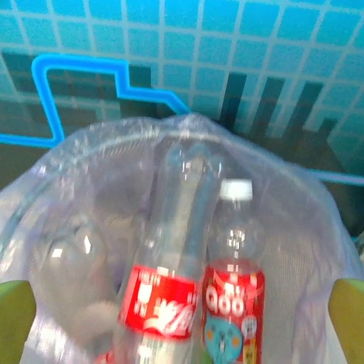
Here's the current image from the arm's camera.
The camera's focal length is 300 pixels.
The side offset from the fingertips to the white-capped bottle at <234, 296> works out to 50 millimeters to the right.
For a straight-on approach to the red-labelled bottle at <160, 303>, shift the end effector 14 millimeters to the left and 105 millimeters down.
The lateral correction needed for the bin at <24, 227> is to the left.
The vertical component of the white-capped bottle at <234, 296>'s offset from the gripper axis, in the wrist image, is 134 millimeters down.
